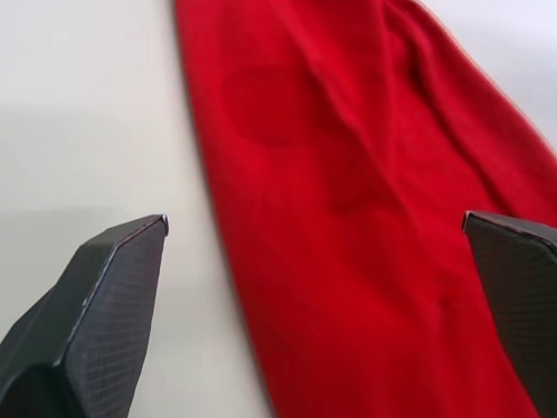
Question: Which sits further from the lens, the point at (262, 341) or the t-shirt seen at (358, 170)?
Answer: the t-shirt seen at (358, 170)

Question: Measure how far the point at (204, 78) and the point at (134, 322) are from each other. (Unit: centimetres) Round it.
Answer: 13 cm

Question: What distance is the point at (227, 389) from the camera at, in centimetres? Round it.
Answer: 11 cm

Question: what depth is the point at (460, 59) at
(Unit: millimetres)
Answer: 248 mm

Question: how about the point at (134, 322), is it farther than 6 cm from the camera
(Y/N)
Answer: Y

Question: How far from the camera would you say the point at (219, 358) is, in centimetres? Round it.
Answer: 12 cm

